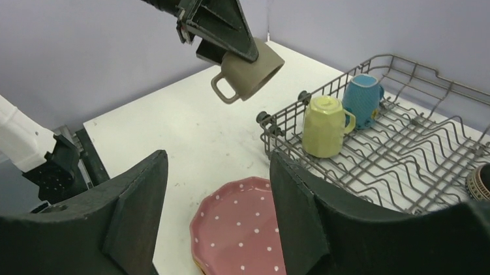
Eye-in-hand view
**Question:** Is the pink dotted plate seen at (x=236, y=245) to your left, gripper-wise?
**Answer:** nope

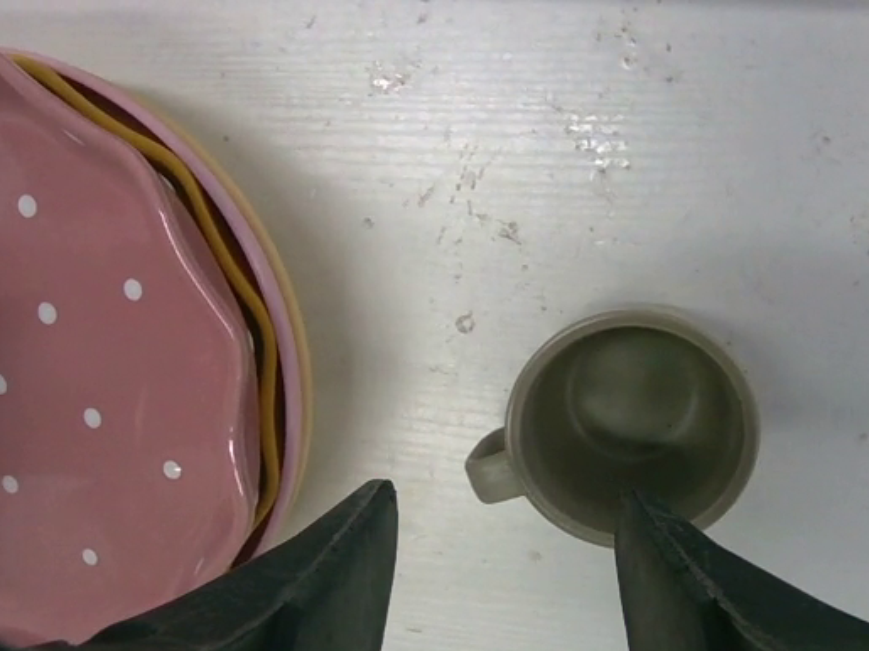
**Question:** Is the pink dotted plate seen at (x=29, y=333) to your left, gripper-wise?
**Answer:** yep

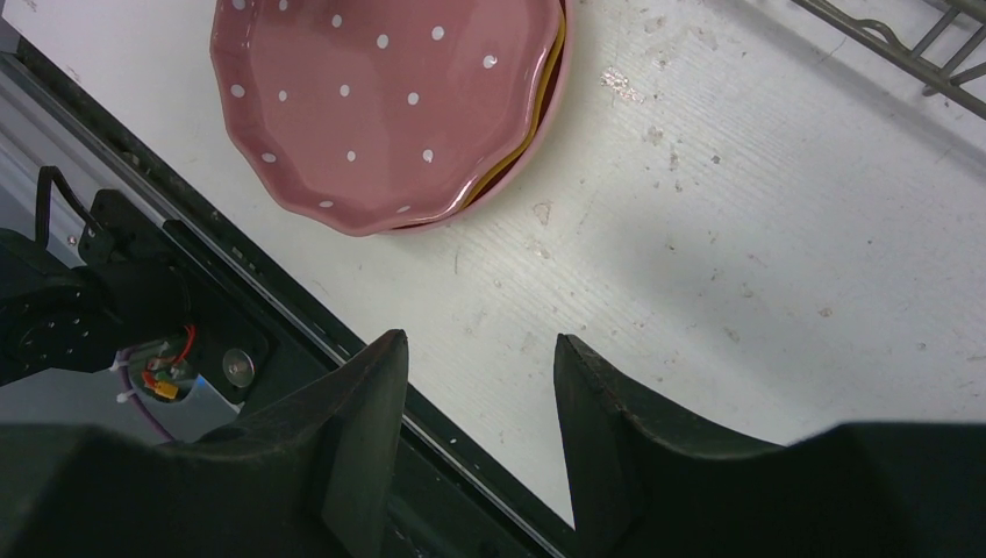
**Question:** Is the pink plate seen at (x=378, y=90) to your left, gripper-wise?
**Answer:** yep

